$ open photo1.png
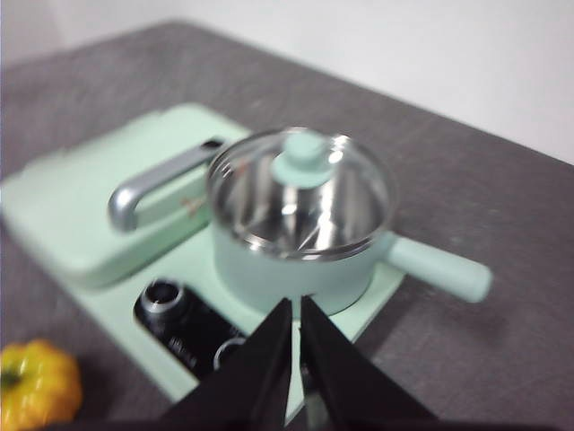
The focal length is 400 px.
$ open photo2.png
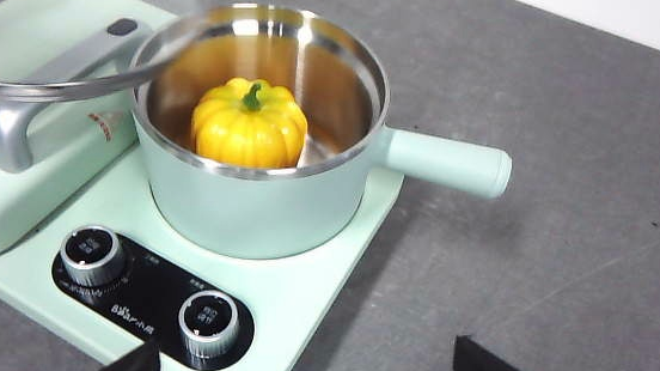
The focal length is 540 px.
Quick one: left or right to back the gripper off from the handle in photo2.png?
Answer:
left
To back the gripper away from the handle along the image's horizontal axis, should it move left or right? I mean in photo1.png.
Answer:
left
